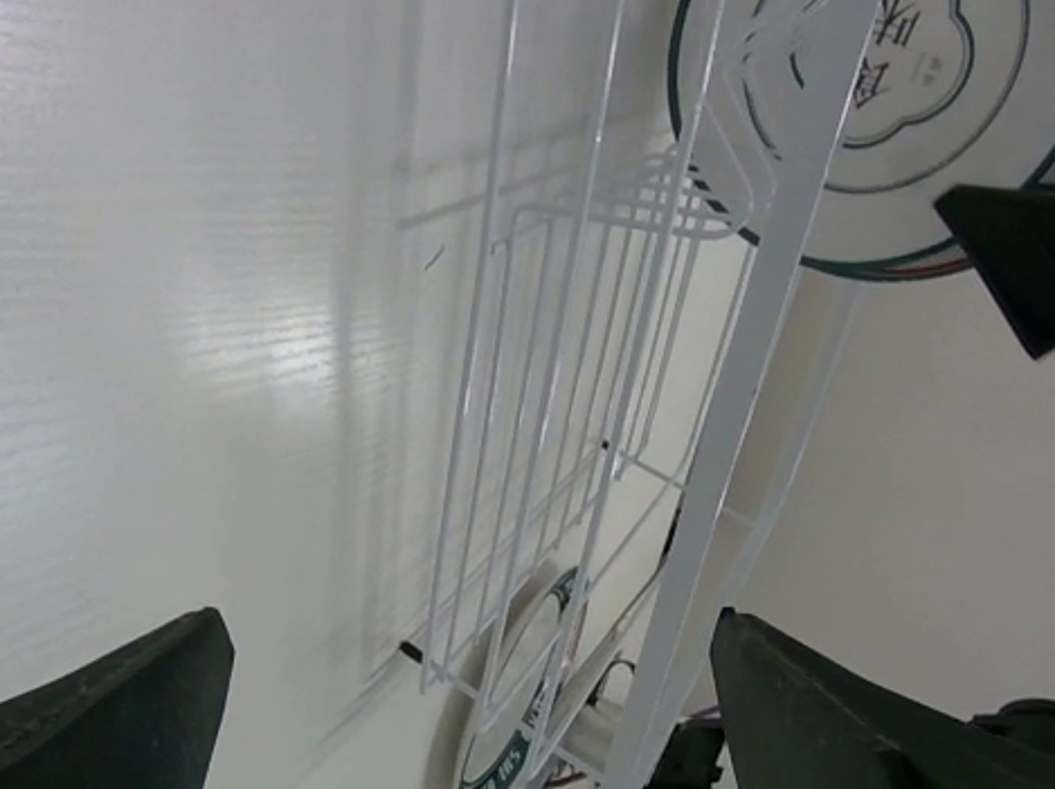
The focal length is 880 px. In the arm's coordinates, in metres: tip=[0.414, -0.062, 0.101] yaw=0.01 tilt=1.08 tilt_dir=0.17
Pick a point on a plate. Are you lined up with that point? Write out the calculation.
Plate: pixel (979, 75)
Spot straight below the gripper: (67, 465)
Offset right in the image ≈ 0.374 m
Offset up in the image ≈ 0.002 m
Image right, in the arm's axes = (cos(yaw), sin(yaw)) = (cos(0.01), sin(0.01)) = (1.000, 0.010)
Image up, in the arm's axes = (-sin(yaw), cos(yaw)) = (-0.010, 1.000)
Move = offset right * image right + offset up * image up = 0.374 * (1.000, 0.010) + 0.002 * (-0.010, 1.000) = (0.374, 0.006) m
Goal = tip + move = (0.414, -0.062) + (0.374, 0.006) = (0.788, -0.056) m
Length of the move = sqrt(0.374^2 + 0.006^2) = 0.374 m
Lined up (within 0.02 m)? 0.374 >= 0.02, so no
